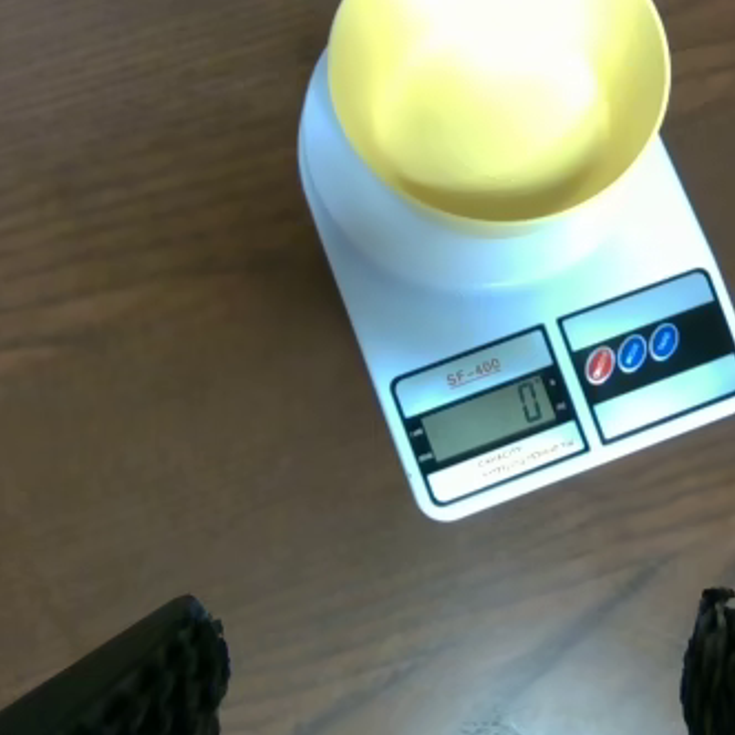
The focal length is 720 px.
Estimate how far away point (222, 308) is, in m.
0.317
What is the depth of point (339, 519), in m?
0.303
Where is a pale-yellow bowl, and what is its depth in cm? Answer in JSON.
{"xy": [497, 96], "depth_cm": 28.6}
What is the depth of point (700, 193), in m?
0.330
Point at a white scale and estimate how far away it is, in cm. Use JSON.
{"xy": [578, 384], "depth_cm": 29.5}
